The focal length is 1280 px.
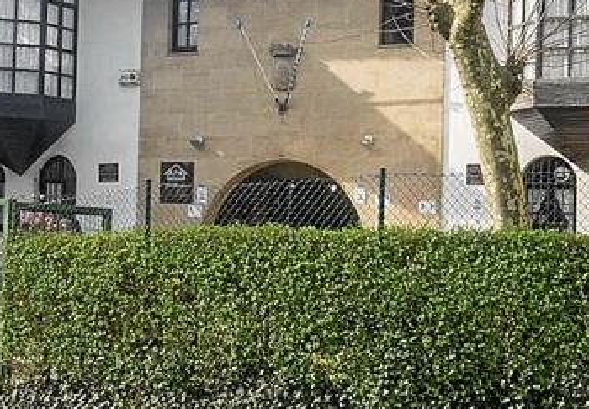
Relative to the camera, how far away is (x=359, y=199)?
2175 centimetres

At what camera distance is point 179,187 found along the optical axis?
23354mm

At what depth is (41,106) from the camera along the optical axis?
2339 cm

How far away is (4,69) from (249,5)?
4.63 m

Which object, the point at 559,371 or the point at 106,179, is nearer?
the point at 559,371

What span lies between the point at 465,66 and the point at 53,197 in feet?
45.9

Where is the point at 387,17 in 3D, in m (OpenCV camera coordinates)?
(1.60, -3.20, 21.78)

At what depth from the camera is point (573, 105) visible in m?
18.3

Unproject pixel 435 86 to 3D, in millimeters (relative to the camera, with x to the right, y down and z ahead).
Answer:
(2343, -1963, 21219)

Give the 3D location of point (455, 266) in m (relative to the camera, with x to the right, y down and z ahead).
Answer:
(1.37, 0.53, 10.94)

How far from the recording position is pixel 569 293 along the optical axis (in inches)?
420

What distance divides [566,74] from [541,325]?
8.66 m

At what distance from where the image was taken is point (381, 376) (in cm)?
1104

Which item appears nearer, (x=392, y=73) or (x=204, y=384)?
(x=204, y=384)

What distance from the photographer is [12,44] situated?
23.4 m

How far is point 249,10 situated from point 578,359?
13.4 metres

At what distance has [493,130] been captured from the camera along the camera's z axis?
38.7 ft

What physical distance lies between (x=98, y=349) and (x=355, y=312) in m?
2.58

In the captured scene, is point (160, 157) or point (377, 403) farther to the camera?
point (160, 157)

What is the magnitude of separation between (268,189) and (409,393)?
1197 centimetres

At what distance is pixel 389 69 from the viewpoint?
21.6 m
